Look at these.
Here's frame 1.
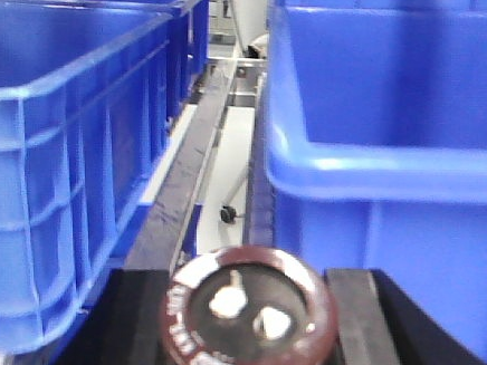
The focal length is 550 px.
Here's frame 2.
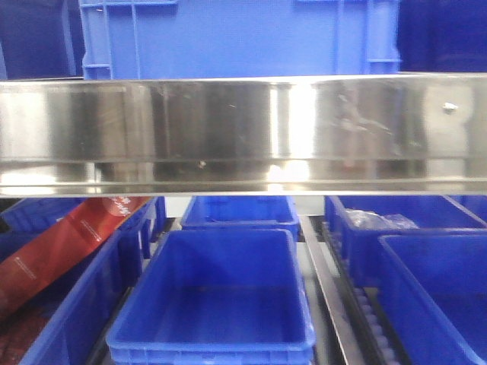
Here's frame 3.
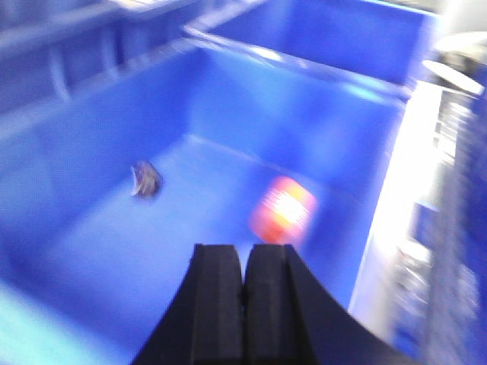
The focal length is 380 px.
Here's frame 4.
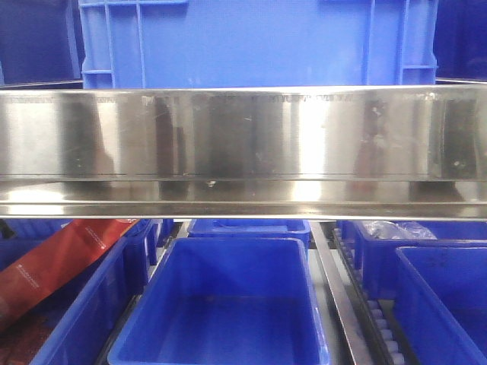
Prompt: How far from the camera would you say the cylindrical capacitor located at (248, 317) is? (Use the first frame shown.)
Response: 89 millimetres

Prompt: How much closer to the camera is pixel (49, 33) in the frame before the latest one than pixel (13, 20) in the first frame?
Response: 151 millimetres

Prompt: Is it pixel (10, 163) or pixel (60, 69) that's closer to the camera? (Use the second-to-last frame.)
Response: Pixel (10, 163)

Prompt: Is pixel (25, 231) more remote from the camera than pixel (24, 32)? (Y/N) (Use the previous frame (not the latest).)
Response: N

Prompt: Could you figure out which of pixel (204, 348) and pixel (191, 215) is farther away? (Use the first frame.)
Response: Pixel (191, 215)

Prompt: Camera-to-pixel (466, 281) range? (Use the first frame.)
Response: 247 millimetres

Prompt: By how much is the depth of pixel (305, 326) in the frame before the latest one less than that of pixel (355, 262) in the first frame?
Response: 172 millimetres

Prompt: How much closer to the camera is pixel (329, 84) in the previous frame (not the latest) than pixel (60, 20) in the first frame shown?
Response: 154 millimetres

